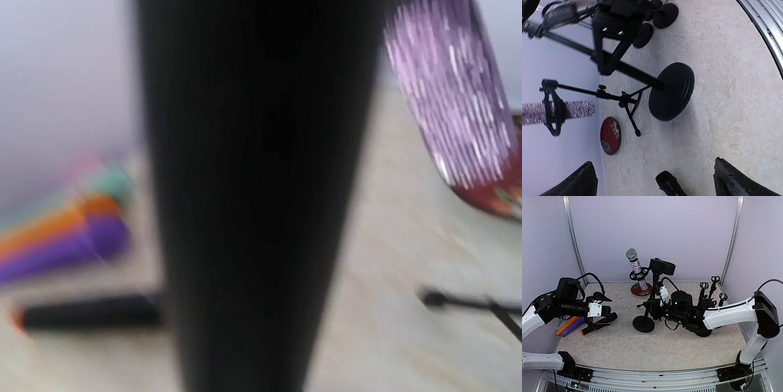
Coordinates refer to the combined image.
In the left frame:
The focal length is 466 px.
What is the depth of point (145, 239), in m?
0.521
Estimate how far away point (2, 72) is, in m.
0.565
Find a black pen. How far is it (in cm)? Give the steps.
Location: (88, 313)
Edge pixels: (90, 298), (92, 330)
Size in the image = sqrt((92 - 90)**2 + (330 - 298)**2) = 32 px
Real size ~ 3.0 cm
Distance = focal length * real size / size in the image = 466 * 3.0 / 32 = 43.7 cm
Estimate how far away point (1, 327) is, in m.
0.484
